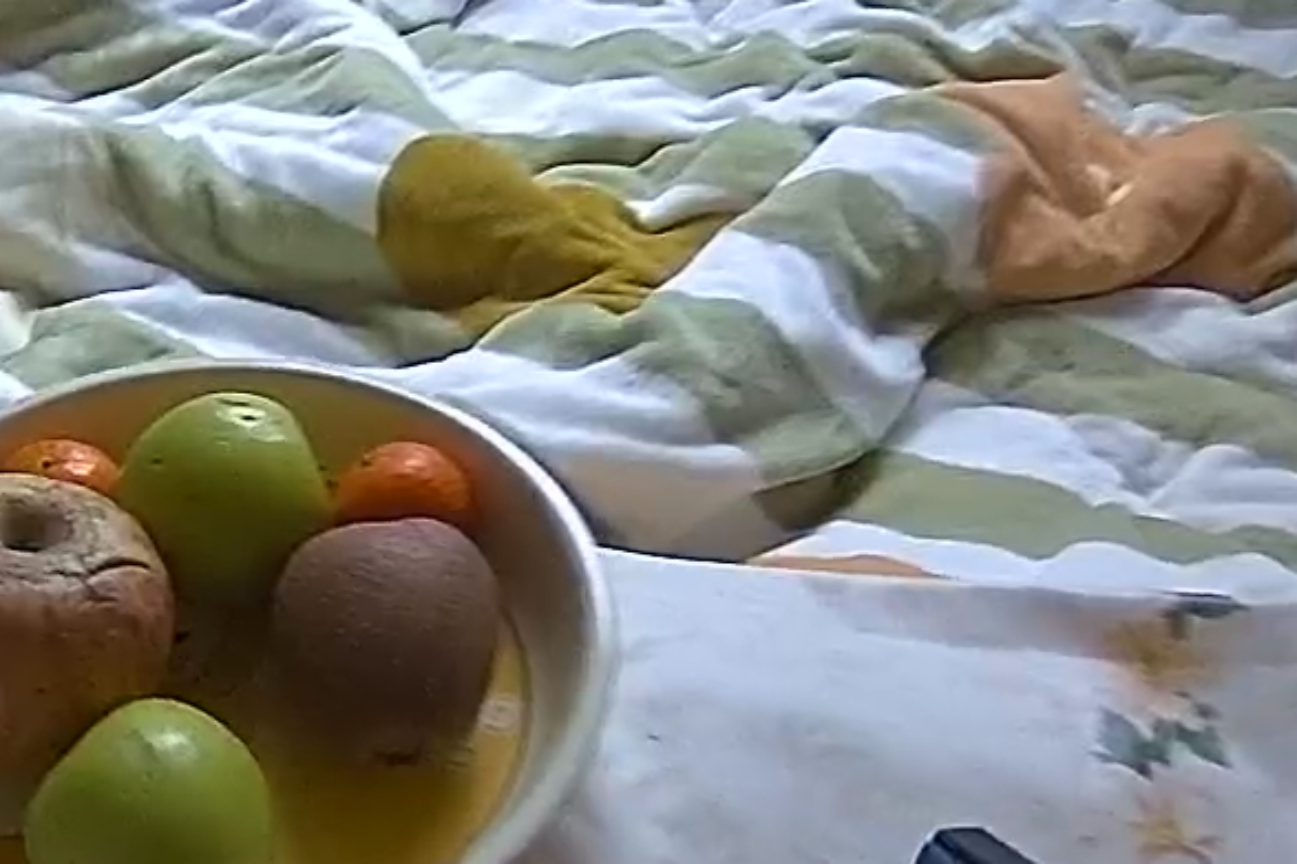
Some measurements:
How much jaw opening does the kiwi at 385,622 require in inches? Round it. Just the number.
2
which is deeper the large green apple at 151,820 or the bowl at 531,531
bowl
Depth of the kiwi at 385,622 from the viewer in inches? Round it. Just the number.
14
